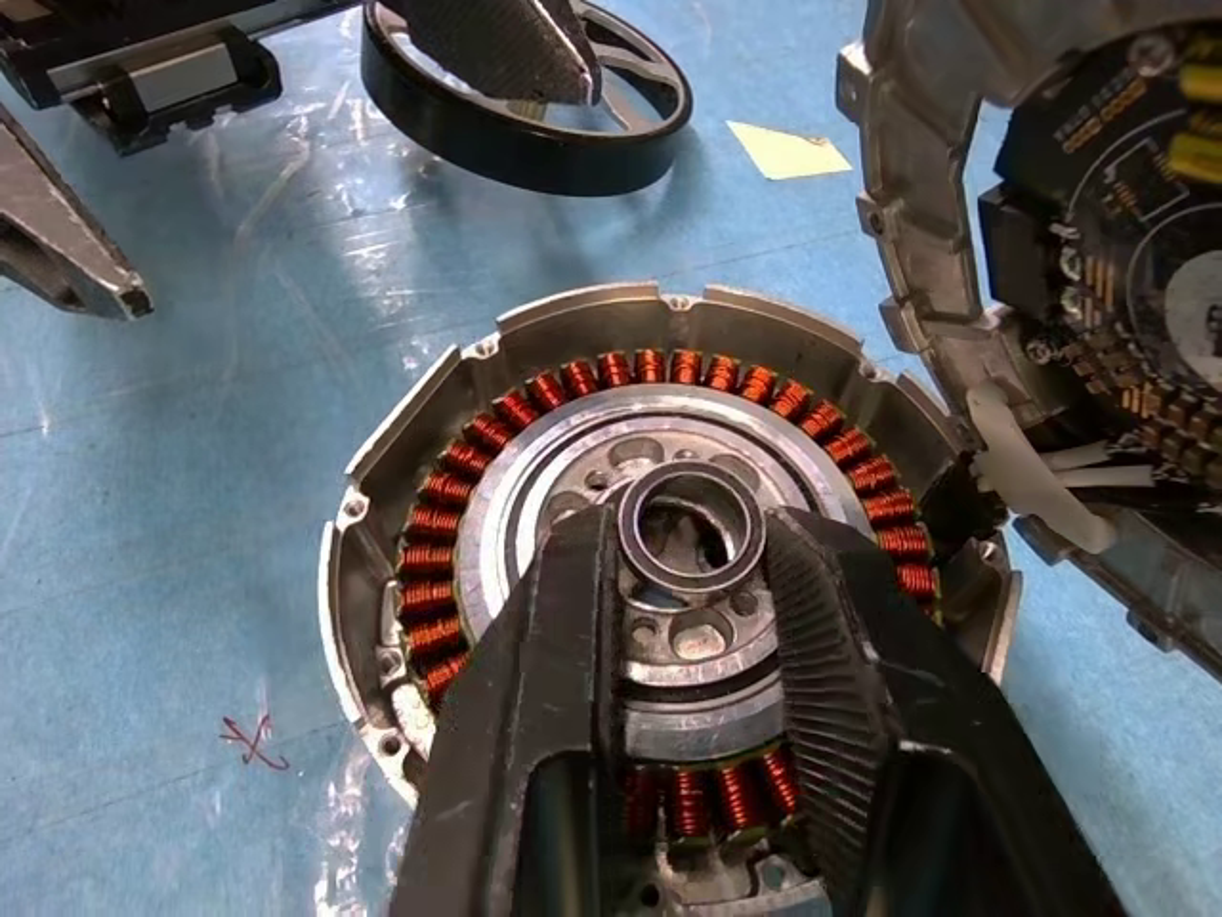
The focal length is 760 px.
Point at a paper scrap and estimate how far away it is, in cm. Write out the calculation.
Location: (791, 149)
Edge pixels: (743, 148), (850, 168)
Size in pixels = sqrt((850 - 743)**2 + (168 - 148)**2) = 109 px
True size ~ 3.0 cm
Depth = focal length * true size / size in pixels = 760 * 3.0 / 109 = 20.9 cm
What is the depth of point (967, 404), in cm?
9.9
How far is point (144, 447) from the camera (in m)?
0.14
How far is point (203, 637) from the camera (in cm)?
12.4
